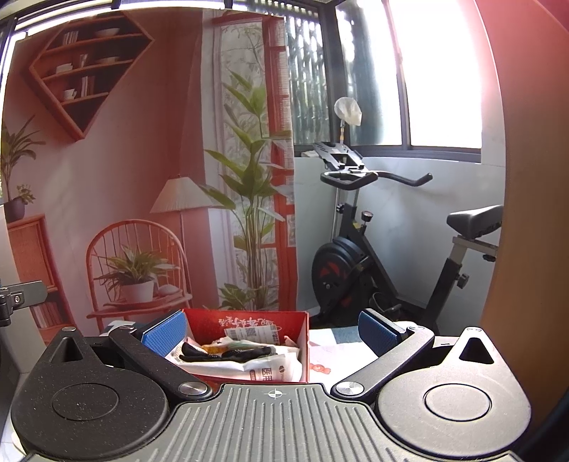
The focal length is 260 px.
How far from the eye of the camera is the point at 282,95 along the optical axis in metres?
1.025

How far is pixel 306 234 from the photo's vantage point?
162.9 centimetres

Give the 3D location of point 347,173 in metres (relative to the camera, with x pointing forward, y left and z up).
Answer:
(1.109, -0.337, 0.334)

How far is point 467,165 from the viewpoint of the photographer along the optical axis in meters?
0.864

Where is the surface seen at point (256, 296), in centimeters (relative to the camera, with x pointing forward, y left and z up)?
(121.4, 6.6, -21.6)

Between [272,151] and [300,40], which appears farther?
[300,40]

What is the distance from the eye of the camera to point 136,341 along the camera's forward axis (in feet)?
0.258

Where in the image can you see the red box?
(248, 322)

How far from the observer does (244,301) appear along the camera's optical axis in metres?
1.197

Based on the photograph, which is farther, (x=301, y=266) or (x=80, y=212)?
(x=301, y=266)

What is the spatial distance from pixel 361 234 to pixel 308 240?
1.612 feet

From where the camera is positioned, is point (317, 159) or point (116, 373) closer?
point (116, 373)

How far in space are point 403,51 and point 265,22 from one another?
852 millimetres

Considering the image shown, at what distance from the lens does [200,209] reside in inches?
39.69

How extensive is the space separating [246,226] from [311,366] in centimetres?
66.8

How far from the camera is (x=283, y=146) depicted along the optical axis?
108.9cm

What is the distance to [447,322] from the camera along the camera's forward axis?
1.029 metres

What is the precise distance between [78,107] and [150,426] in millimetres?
1094
